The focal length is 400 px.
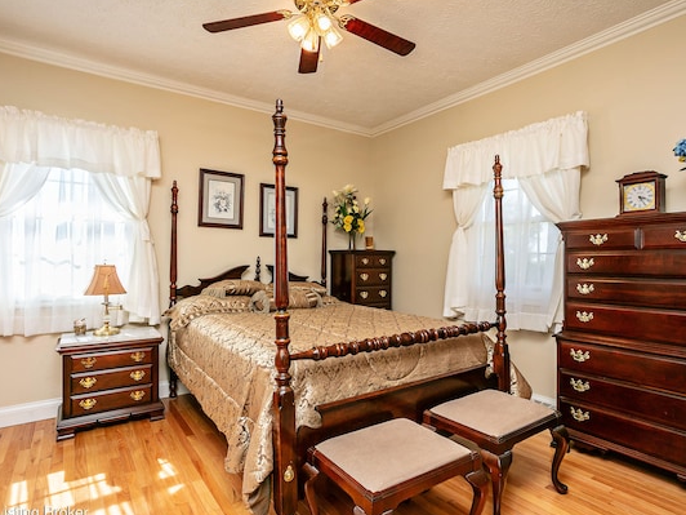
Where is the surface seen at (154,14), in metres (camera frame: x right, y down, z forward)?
(-1.24, -1.59, 2.66)

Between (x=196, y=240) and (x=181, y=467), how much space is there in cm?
207

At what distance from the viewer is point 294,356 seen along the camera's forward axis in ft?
5.61

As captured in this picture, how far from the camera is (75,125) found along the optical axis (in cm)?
323

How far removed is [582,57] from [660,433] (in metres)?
2.64

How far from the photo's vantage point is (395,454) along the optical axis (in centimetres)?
155

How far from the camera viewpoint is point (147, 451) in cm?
257

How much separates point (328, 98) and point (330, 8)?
6.34 feet

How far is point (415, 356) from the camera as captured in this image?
2.16 metres

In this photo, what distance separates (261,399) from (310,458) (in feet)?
1.10

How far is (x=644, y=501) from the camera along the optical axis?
1981 mm

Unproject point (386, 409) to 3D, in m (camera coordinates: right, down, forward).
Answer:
(0.23, 0.79, 2.04)

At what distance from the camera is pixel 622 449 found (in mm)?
2268

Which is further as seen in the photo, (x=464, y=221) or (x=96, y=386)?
(x=464, y=221)

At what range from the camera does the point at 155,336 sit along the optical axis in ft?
10.4

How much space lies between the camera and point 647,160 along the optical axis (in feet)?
8.62

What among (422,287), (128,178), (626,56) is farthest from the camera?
(422,287)

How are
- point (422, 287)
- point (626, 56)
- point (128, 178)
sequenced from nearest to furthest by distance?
point (626, 56)
point (128, 178)
point (422, 287)

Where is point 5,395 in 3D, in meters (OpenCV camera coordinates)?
(-2.52, 1.04, 3.04)

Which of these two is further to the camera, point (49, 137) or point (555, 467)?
point (49, 137)

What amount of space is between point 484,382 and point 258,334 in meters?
1.45

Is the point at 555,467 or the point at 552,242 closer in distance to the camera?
the point at 555,467

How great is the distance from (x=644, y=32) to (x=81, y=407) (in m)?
4.69
